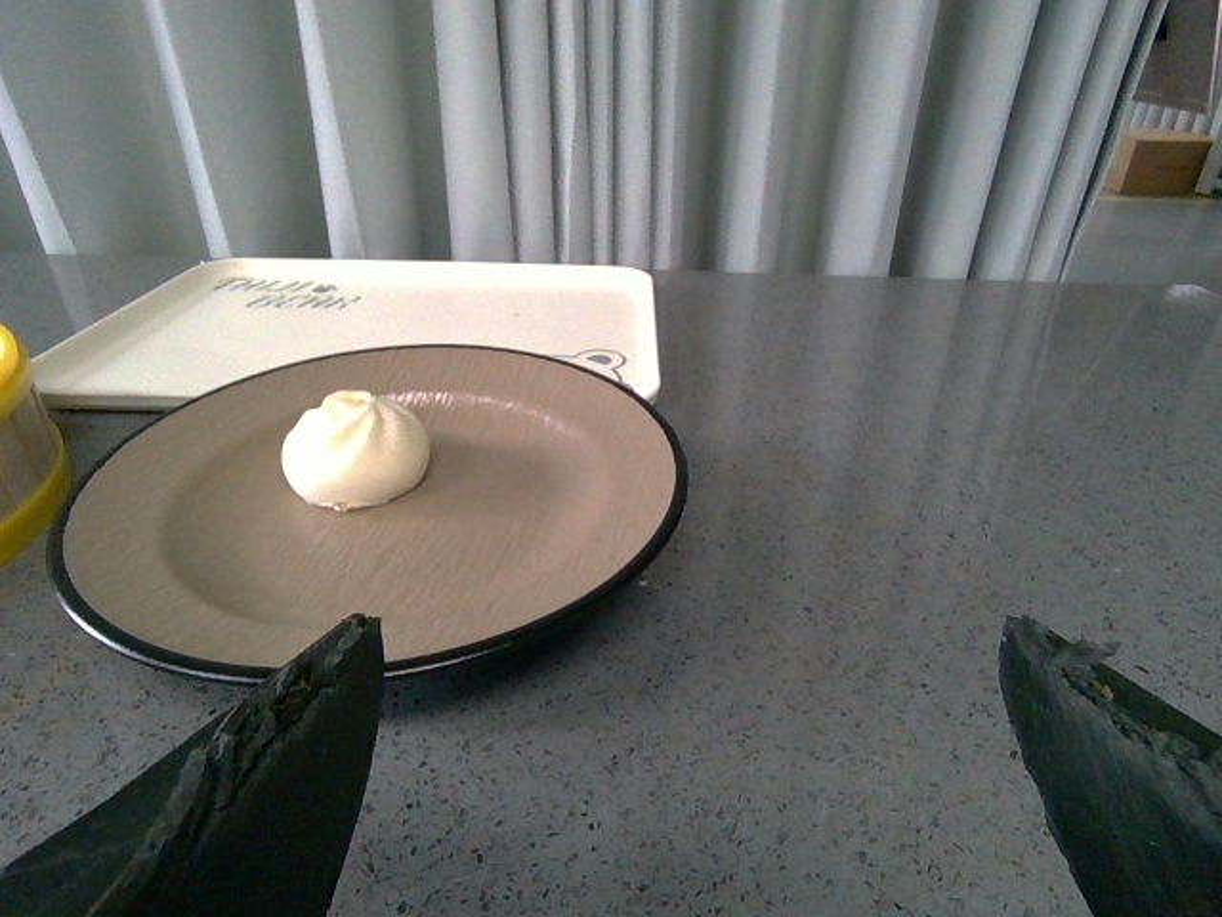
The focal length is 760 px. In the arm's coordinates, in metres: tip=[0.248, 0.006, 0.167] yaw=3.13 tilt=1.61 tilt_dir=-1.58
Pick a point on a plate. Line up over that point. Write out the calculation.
Plate: pixel (188, 558)
Spot straight below the gripper: below the image
Offset right in the image ≈ -0.158 m
Offset up in the image ≈ 0.138 m
Image right, in the arm's axes = (cos(yaw), sin(yaw)) = (cos(3.13), sin(3.13)) = (-1.000, 0.012)
Image up, in the arm's axes = (-sin(yaw), cos(yaw)) = (-0.012, -1.000)
Move = offset right · image right + offset up · image up = -0.158 · (-1.000, 0.012) + 0.138 · (-0.012, -1.000) = (0.156, -0.140) m
Goal = tip + move = (0.248, 0.006) + (0.156, -0.140) = (0.404, -0.134) m
Length of the move = √(0.156² + (-0.140)²) = 0.210 m
Lined up before the move (within 0.02 m)? 0.210 ≥ 0.02, so no
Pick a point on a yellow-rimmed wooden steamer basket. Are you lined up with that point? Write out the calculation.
Yellow-rimmed wooden steamer basket: pixel (35, 478)
Spot straight below the gripper: below the image
Offset right in the image ≈ -0.260 m
Offset up in the image ≈ 0.207 m
Image right, in the arm's axes = (cos(yaw), sin(yaw)) = (cos(3.13), sin(3.13)) = (-1.000, 0.012)
Image up, in the arm's axes = (-sin(yaw), cos(yaw)) = (-0.012, -1.000)
Move = offset right · image right + offset up · image up = -0.260 · (-1.000, 0.012) + 0.207 · (-0.012, -1.000) = (0.258, -0.210) m
Goal = tip + move = (0.248, 0.006) + (0.258, -0.210) = (0.506, -0.204) m
Length of the move = √(0.258² + (-0.210)²) = 0.333 m
Lined up (within 0.02 m)? 0.333 ≥ 0.02, so no
